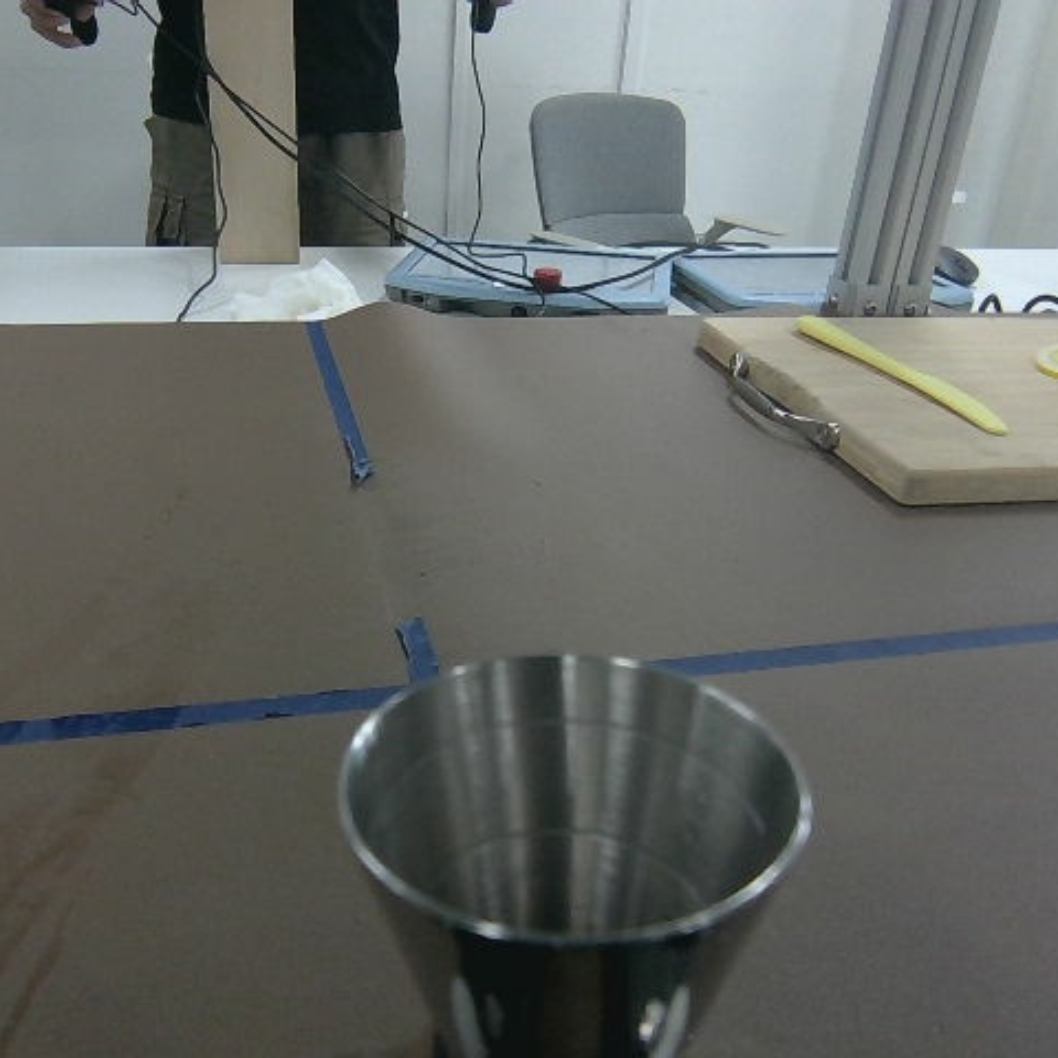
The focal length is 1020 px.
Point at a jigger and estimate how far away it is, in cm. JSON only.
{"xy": [574, 827], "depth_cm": 22.0}
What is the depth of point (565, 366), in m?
0.605
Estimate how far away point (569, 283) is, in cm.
108.2
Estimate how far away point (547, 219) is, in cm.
216.8
